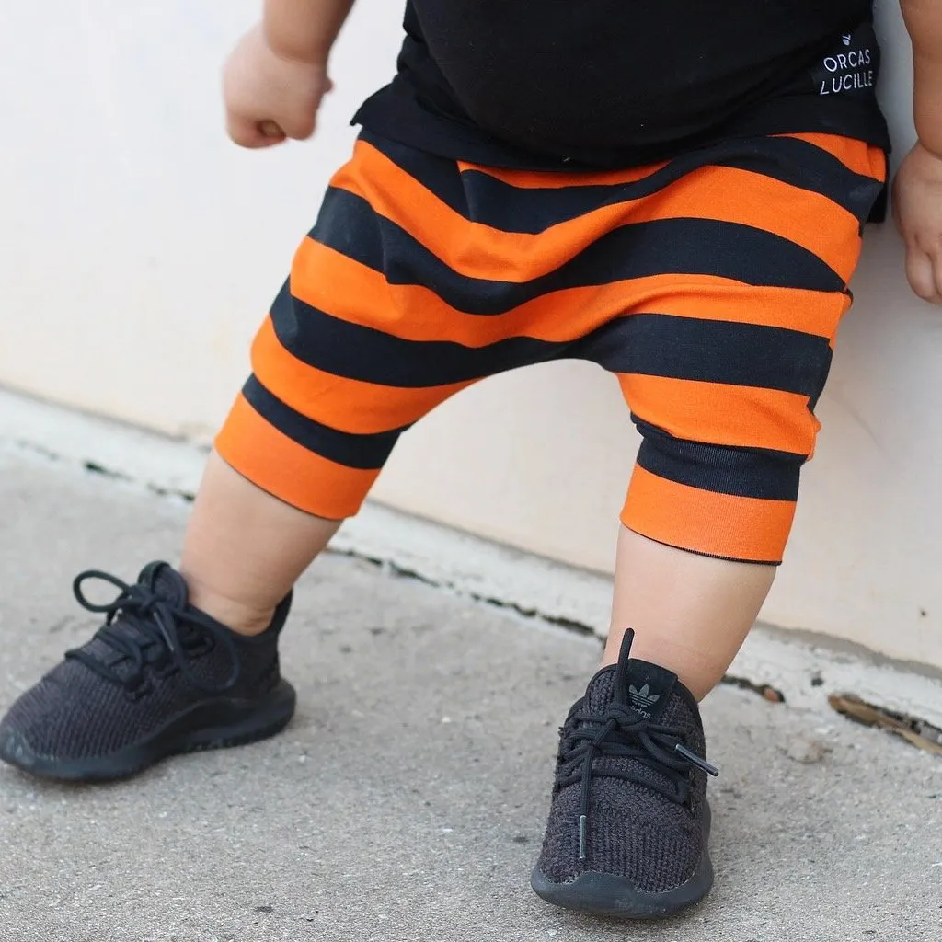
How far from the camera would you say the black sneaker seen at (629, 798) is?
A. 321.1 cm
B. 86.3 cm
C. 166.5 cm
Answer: B.
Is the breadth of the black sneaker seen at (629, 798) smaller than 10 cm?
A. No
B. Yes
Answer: B.
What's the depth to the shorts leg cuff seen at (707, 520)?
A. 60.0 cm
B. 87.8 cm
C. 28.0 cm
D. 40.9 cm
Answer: B.
